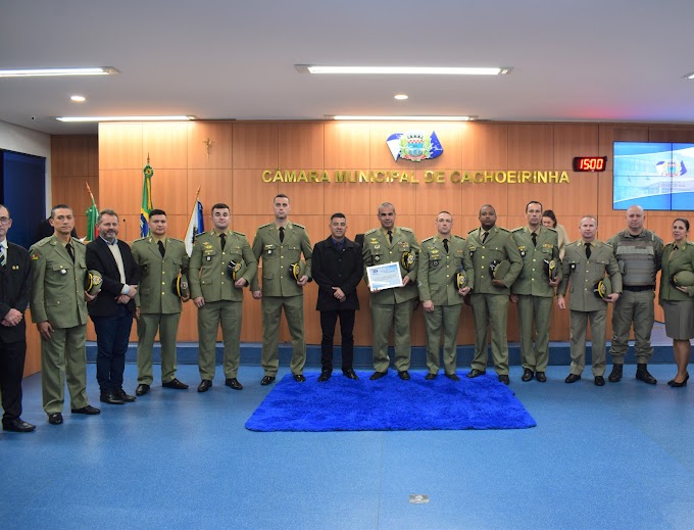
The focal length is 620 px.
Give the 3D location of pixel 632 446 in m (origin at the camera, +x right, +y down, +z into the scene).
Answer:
(2.22, 1.41, 4.84)

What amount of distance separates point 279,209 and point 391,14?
2.83 metres

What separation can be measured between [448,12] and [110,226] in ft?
11.9

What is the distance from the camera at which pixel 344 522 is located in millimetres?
3576

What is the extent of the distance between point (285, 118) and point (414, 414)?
195 inches

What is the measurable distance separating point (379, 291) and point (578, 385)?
95.0 inches

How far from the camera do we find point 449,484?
4.12 metres

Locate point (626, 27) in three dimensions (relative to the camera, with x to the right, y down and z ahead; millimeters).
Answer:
(2156, -1837, 4805)

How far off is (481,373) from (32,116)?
7.23m

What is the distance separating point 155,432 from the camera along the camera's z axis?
17.2 feet

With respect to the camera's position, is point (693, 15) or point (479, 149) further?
point (479, 149)

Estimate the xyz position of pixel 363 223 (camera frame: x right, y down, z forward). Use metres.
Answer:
(0.24, -0.61, 9.02)

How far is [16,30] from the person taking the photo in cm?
491

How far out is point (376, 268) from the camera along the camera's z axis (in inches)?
273

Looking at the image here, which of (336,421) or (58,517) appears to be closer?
(58,517)

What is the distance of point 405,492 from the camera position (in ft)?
13.1

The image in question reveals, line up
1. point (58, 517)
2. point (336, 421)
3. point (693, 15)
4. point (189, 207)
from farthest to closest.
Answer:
point (189, 207), point (336, 421), point (693, 15), point (58, 517)

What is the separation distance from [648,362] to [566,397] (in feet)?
5.77

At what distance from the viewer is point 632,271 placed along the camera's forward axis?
692 centimetres

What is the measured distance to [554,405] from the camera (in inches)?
237

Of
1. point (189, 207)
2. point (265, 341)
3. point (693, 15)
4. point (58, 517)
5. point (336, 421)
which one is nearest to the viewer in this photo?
point (58, 517)

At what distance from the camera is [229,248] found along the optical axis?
673cm

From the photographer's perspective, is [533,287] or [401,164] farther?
[401,164]
